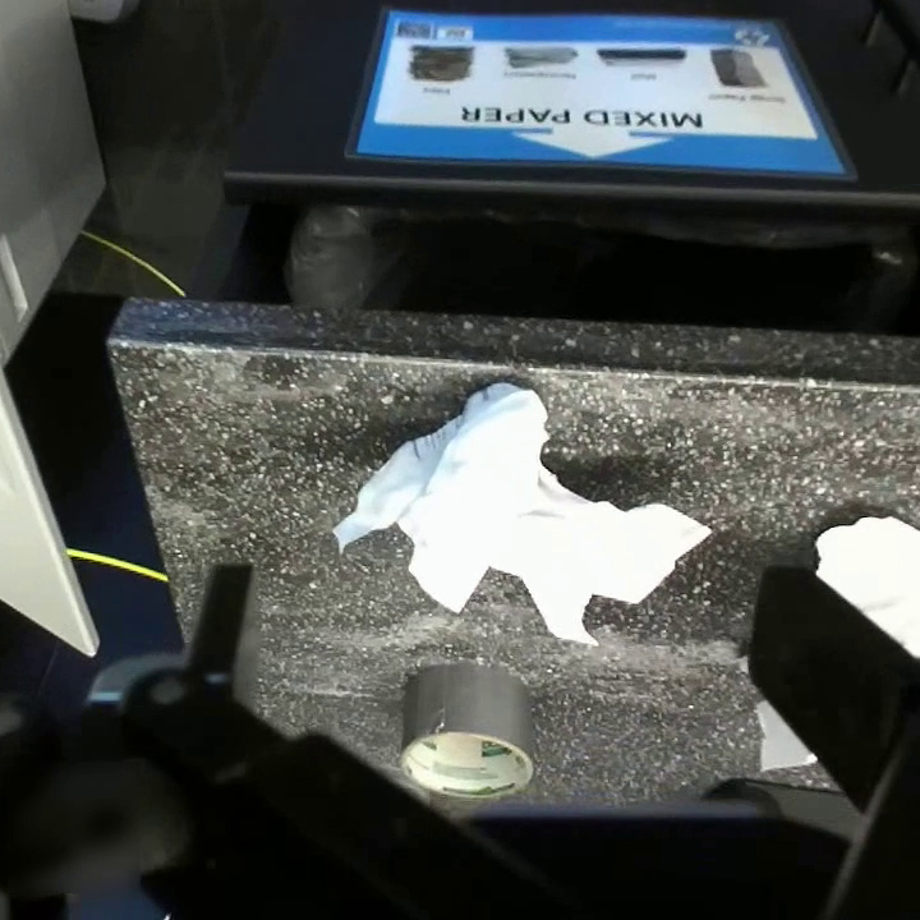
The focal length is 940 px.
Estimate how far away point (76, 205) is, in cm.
130.0
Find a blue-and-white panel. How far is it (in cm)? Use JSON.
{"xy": [610, 96], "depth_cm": 61.0}
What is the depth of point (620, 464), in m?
0.430
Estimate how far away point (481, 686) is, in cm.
58.3
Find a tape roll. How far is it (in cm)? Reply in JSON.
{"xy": [468, 730], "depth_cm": 57.9}
